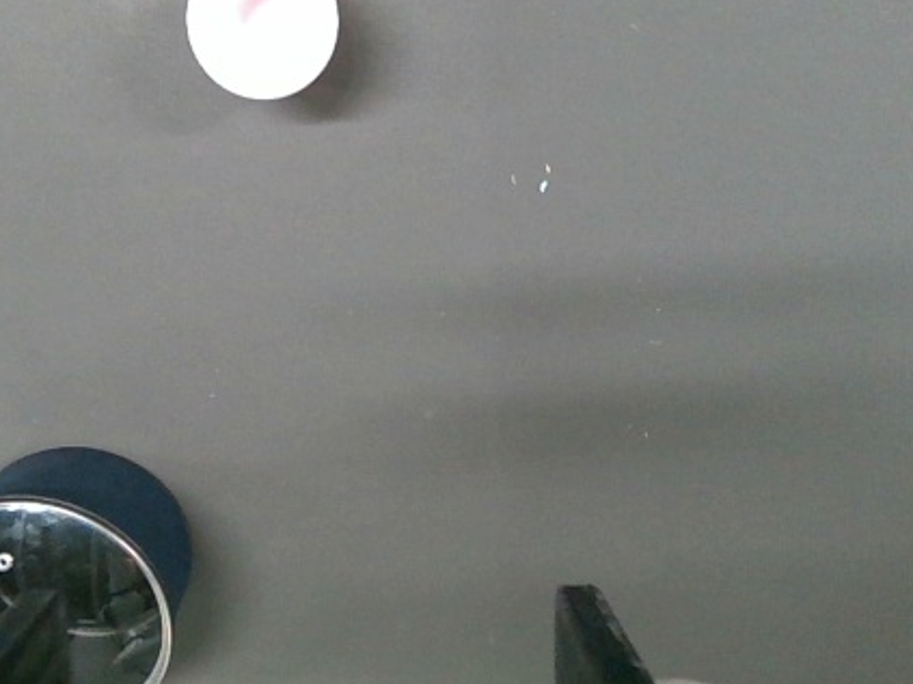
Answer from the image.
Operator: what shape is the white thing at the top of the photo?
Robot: it looks round, though its top is cut off by the edge of the photo.
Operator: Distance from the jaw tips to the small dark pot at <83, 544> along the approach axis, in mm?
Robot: 351mm
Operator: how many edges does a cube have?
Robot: twelve edges
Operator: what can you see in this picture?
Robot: a gray surface seen from above, with a dark blue pot-like object with a shiny glass lid at the lower left, a white round thing at the top, and dark gripper fingers at the bottom edge.
